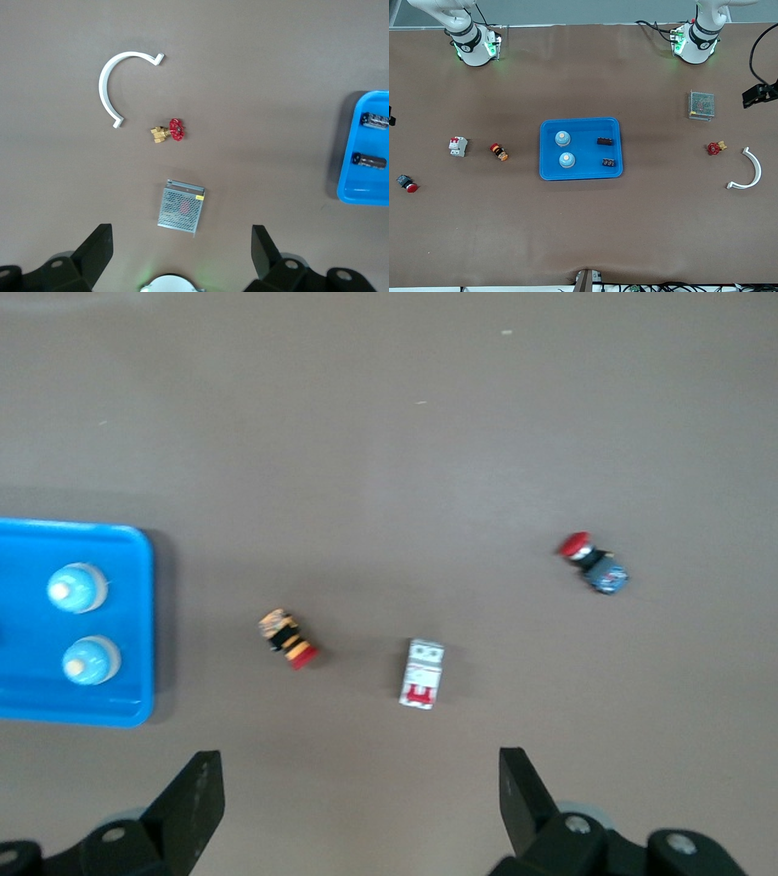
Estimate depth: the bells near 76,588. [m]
Around 0.582 m.

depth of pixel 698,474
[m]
Depth: 0.552 m.

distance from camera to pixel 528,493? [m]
Looks like 0.569 m.

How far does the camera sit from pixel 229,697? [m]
Roughly 0.626 m.

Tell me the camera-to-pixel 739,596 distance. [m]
Its depth is about 0.566 m.

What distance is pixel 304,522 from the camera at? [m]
Maybe 0.591 m.

